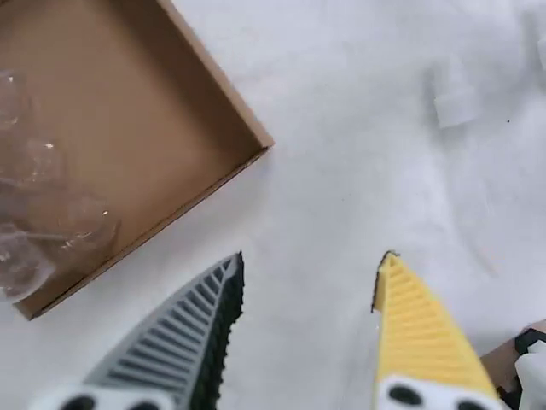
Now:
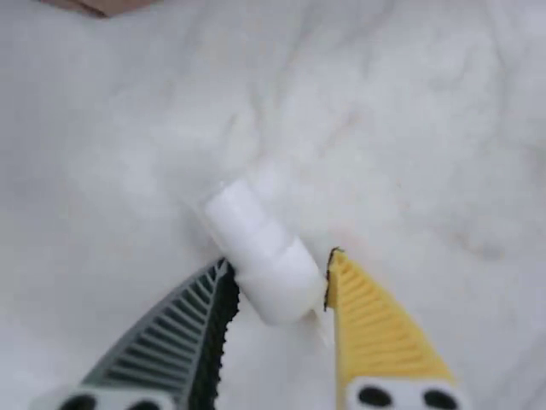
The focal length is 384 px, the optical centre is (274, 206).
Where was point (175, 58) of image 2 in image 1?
[107, 303]
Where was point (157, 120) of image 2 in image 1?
[107, 333]
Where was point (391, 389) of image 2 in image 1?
on the gripper
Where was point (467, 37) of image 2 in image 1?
[240, 248]
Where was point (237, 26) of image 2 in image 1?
[130, 280]
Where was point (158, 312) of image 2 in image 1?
on the gripper
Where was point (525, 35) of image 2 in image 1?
[268, 236]
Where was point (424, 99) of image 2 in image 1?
hidden
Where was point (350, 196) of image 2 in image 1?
hidden
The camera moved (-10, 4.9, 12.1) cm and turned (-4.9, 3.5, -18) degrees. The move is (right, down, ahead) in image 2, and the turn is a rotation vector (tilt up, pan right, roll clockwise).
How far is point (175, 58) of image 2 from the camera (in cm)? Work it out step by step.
Same point in image 1: (107, 303)
Lens distortion: small
Without the rotation = (107, 303) rotated by (4.9, -3.5, 18) degrees = (63, 211)
Parallax in y = 211 - 58 = 153 px
Pixels from centre = 211 - 206 = 5 px
Depth = (focal length × move down - pixels from centre × move ahead) / parallax = (384 × 4.9 - 5 × 12.1) / 153 = (1881.6 - 60.5) / 153 = 1821.1 / 153 = 11.9 cm
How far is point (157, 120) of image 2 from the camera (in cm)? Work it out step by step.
Same point in image 1: (107, 333)
Lens distortion: small
Without the rotation = (107, 333) rotated by (4.9, -3.5, 18) degrees = (55, 240)
Parallax in y = 240 - 120 = 120 px
Pixels from centre = 240 - 206 = 34 px
Depth = (focal length × move down - pixels from centre × move ahead) / parallax = (384 × 4.9 - 34 × 12.1) / 120 = (1881.6 - 411.4) / 120 = 1470.2 / 120 = 12.3 cm
